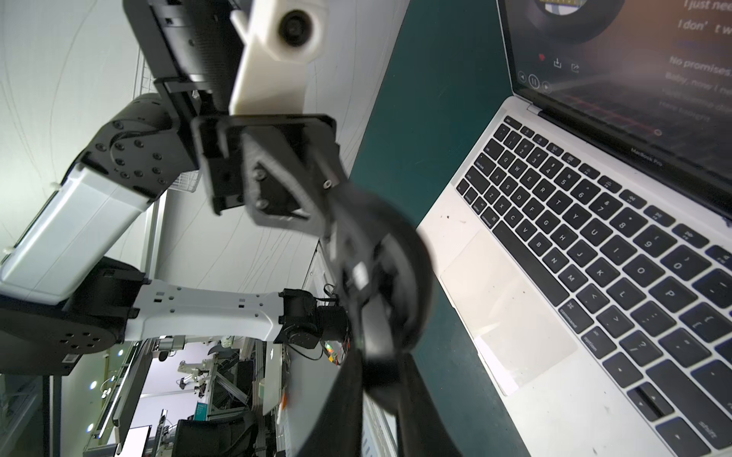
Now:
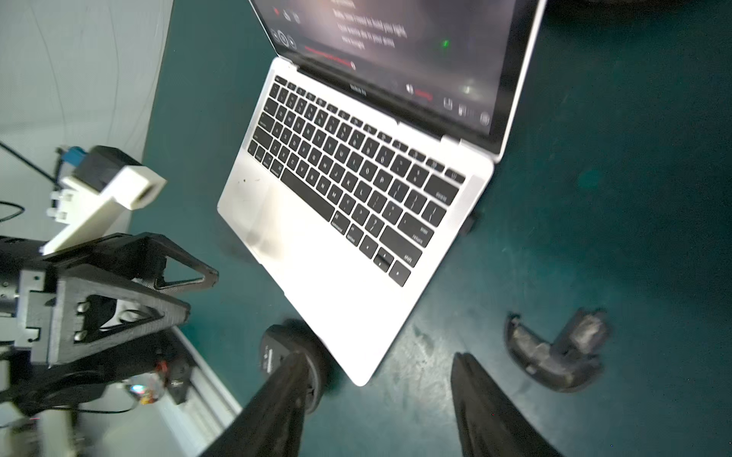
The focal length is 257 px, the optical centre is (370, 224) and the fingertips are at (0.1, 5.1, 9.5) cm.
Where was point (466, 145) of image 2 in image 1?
out of view
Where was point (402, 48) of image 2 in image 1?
out of view
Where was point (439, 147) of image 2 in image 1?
out of view
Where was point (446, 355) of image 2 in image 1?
out of view
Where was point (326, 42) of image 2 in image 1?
[622, 99]
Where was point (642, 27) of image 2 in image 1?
out of view
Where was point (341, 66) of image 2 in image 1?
[630, 127]
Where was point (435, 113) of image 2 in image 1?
out of view
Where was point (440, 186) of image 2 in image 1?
out of view
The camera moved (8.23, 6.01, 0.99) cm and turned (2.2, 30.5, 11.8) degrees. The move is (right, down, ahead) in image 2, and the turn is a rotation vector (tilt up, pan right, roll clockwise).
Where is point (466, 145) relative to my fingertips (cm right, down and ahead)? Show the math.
In image 1: out of view, so can't triangulate
Depth by eye ~ 20.6 cm
Right of the camera ~ 7.7 cm
Down from the camera ~ -5.9 cm
Offset = (right, down, depth) - fingertips = (7.7, -5.9, 20.6) - (0.1, 5.1, 9.5) = (7.6, -11.0, 11.1) cm
Between the fingers? no
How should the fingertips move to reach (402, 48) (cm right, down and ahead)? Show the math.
In image 1: out of view, so can't triangulate
Depth by eye ~ 17.8 cm
Right of the camera ~ 2.2 cm
Down from the camera ~ -11.3 cm
Offset = (right, down, depth) - fingertips = (2.2, -11.3, 17.8) - (0.1, 5.1, 9.5) = (2.1, -16.4, 8.3) cm
Between the fingers? no
